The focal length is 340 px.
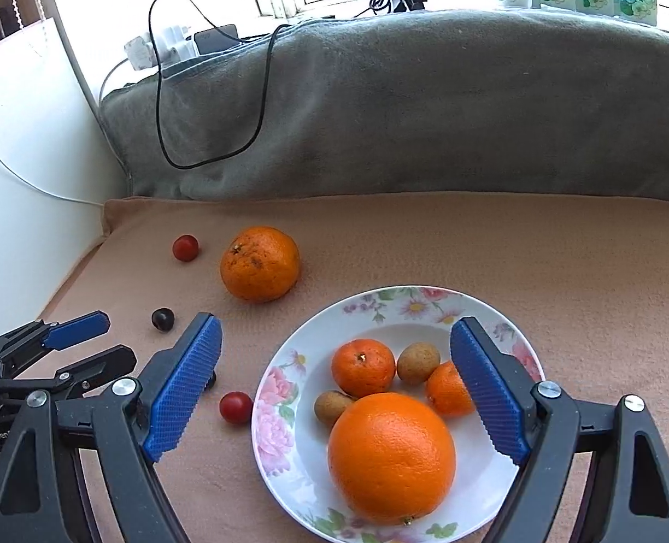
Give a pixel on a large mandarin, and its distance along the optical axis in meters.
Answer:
[260,263], 0.274 meters

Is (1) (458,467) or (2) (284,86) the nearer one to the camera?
(1) (458,467)

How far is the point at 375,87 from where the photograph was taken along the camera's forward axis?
0.250m

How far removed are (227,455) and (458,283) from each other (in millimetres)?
223

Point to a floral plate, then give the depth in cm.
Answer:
(277,398), 21.1 cm

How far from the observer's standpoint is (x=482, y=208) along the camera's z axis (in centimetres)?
30.1

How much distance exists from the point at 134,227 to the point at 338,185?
34.5 cm

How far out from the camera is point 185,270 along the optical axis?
0.368m

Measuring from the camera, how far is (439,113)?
0.835ft

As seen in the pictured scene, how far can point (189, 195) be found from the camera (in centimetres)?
44.1

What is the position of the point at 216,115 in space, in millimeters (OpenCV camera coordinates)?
(-130, -166, 322)

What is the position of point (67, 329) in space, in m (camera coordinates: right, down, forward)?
(-0.202, 0.052, 0.196)

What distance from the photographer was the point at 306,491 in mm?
164

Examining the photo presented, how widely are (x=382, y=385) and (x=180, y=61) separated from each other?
402 mm

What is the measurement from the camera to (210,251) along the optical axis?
38.0 centimetres

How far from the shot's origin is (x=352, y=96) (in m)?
0.261

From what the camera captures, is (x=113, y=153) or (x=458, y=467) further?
(x=113, y=153)

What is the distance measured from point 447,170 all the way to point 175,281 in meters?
0.317
